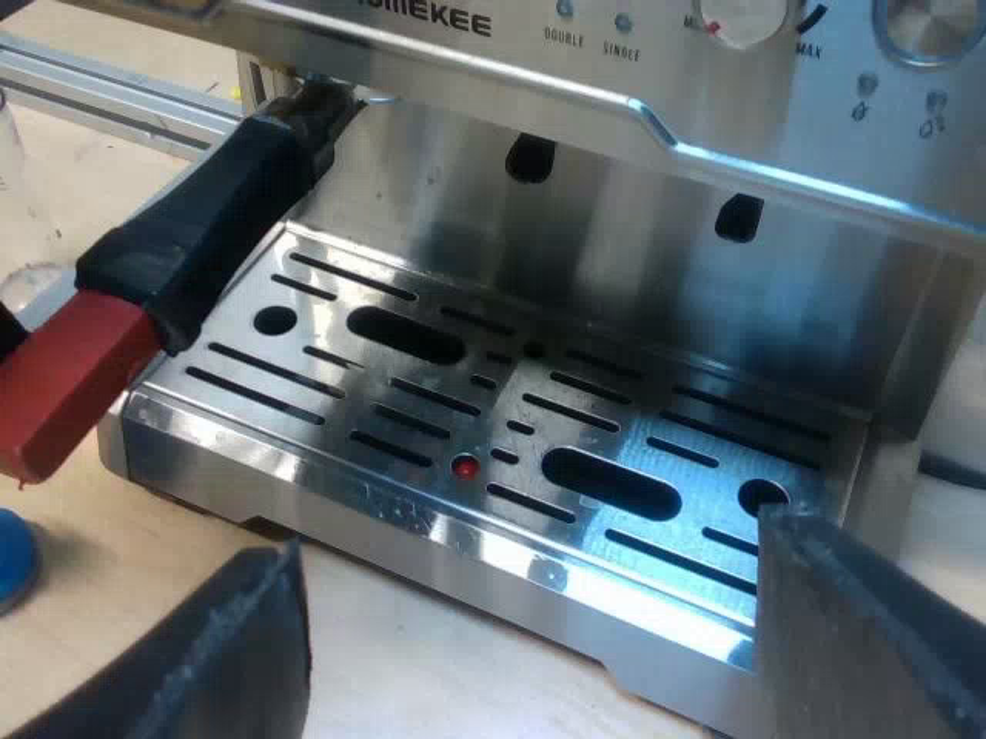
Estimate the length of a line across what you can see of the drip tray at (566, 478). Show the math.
Real span ≈ 13.2 cm
Opposite edges: (429, 586), (531, 309)
Span in pixels = √((531 - 429)² + (586 - 309)²) = 295 px
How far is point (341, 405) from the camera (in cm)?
38.7
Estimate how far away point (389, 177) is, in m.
0.410
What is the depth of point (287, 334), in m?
0.411
